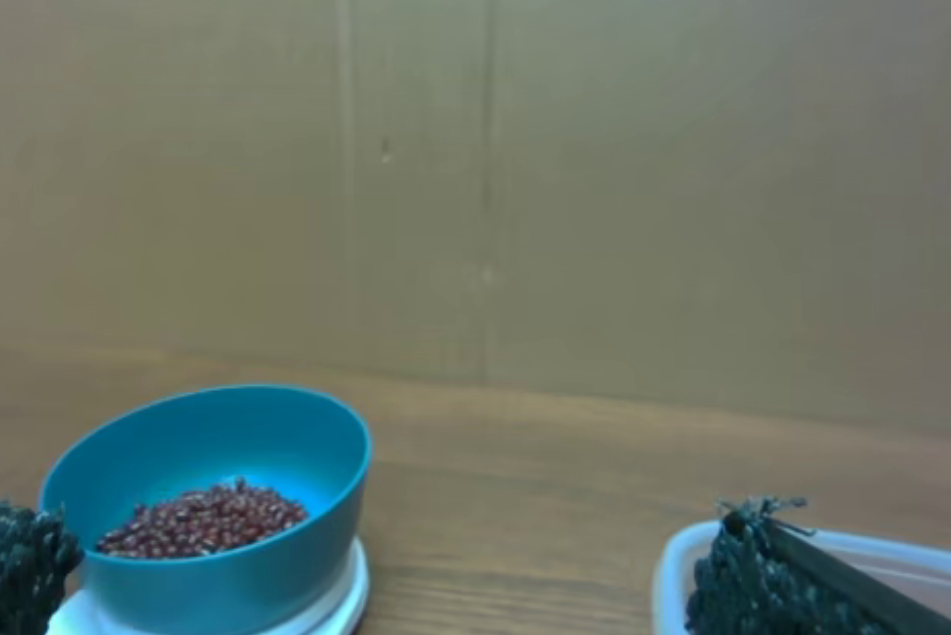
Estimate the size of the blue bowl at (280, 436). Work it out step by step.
True size ~ 14.9 cm
Edges: (85, 577), (368, 435)
Apparent size = sqrt((368 - 85)**2 + (577 - 435)**2) = 317 px
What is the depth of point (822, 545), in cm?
31.3
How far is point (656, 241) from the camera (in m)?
0.57
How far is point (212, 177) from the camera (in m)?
0.70
